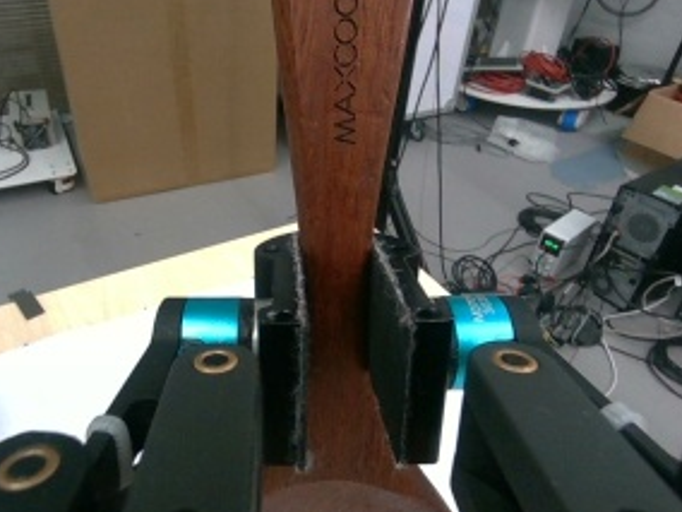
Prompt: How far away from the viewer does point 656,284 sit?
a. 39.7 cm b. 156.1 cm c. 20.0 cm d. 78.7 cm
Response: b.

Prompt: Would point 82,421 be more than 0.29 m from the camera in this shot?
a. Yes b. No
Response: a.

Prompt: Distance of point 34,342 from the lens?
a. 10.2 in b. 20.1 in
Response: b.

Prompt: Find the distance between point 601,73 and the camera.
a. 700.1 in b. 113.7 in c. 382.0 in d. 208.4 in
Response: b.

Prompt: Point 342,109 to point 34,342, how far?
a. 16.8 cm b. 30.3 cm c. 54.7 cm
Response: c.

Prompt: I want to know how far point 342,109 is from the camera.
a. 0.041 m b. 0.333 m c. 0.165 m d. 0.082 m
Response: d.

